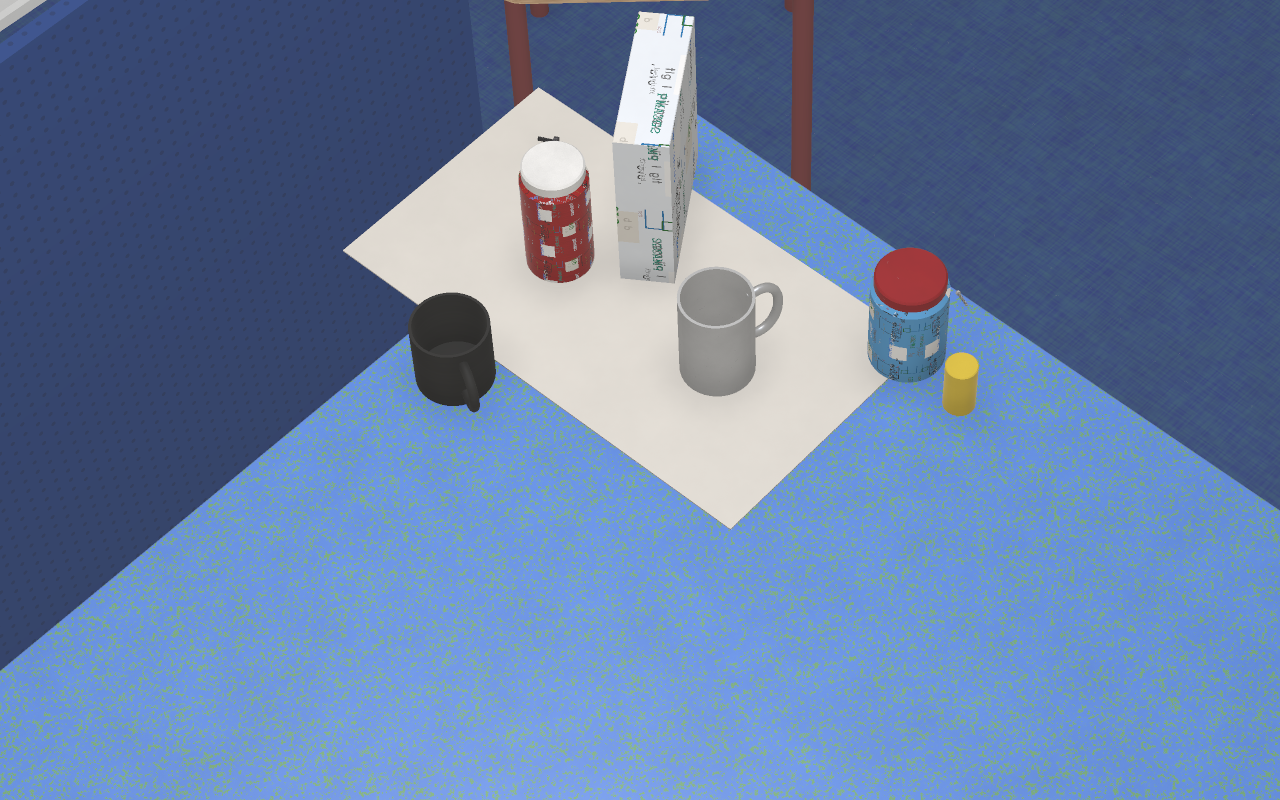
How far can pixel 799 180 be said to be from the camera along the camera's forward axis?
4.40 metres

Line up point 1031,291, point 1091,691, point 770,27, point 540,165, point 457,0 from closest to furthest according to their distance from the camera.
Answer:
1. point 1091,691
2. point 540,165
3. point 457,0
4. point 1031,291
5. point 770,27

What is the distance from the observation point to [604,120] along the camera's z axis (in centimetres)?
455.7

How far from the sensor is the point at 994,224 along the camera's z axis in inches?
173.92

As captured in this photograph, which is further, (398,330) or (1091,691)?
(398,330)

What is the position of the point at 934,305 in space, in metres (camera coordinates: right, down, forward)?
(0.283, -0.091, 3.006)

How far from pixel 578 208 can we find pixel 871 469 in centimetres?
38.8

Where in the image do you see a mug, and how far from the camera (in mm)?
[452,349], 3135 mm

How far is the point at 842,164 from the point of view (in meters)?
4.49

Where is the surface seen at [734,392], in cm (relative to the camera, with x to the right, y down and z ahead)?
(9.3, -0.7, 309.5)

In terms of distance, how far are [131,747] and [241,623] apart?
0.528 feet

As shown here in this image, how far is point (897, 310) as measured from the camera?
300.6 cm

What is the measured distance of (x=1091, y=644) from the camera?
2913 millimetres

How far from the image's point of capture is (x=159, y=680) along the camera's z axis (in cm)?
292.3

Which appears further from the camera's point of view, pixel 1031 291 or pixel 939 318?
pixel 1031 291

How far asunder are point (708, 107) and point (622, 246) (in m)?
1.45

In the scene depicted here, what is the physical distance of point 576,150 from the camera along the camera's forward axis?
309.2cm

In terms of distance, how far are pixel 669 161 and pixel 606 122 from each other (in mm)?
1540
